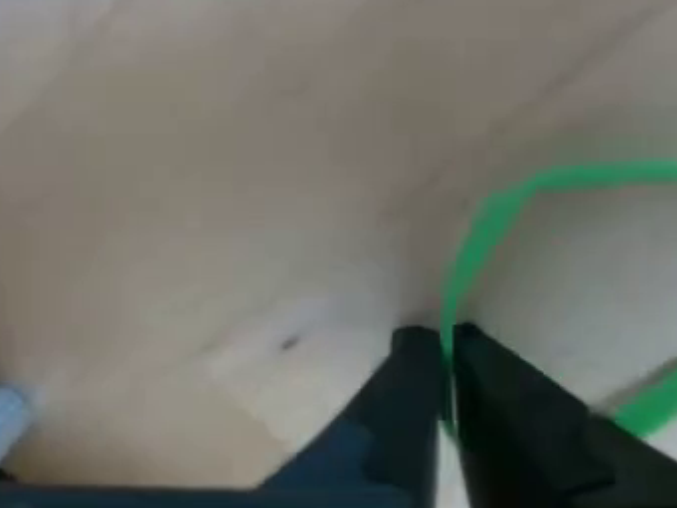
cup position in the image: Can't see any cup
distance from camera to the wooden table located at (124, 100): 90 mm
